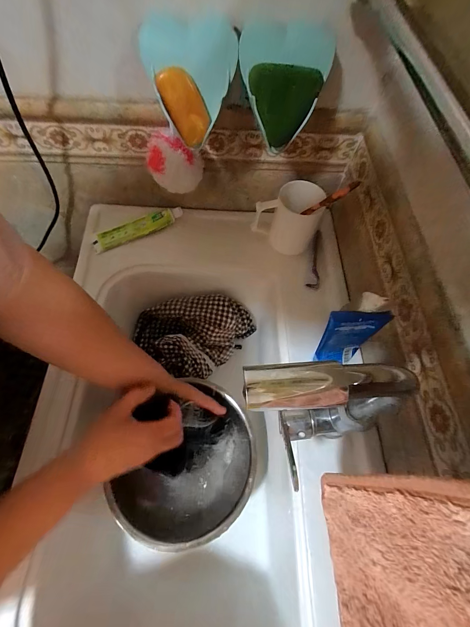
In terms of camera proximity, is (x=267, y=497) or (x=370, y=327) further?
(x=267, y=497)

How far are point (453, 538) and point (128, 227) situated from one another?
549mm

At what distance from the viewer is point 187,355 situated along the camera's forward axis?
1.579 feet

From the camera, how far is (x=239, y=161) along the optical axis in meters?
0.459

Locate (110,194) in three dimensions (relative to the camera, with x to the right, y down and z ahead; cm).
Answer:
(-24.1, -23.1, 52.7)

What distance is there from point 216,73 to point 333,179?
0.261 m

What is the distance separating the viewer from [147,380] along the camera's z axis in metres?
0.369

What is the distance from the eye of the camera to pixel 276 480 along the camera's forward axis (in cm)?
47.6

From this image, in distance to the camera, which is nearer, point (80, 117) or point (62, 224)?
point (80, 117)

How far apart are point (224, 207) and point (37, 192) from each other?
1.166ft

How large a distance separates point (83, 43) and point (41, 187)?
25.8 cm

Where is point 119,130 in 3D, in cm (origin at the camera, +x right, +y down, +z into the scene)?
(-17.6, -27.8, 41.3)

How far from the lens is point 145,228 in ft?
1.658

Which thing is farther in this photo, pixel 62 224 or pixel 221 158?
pixel 62 224

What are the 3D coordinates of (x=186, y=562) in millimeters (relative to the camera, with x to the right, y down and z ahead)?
(-75, 383, 418)

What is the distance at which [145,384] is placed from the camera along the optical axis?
0.365 metres

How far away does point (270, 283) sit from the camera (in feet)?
1.652

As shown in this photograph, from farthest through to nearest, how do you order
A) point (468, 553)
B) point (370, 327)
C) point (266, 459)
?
point (266, 459) → point (370, 327) → point (468, 553)

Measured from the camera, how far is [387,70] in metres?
0.349

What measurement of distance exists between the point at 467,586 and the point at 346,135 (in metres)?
0.501

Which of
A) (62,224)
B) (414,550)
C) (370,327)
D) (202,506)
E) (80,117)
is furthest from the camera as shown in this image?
(62,224)

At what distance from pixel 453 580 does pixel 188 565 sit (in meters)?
0.431

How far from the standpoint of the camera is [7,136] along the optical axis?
0.420m
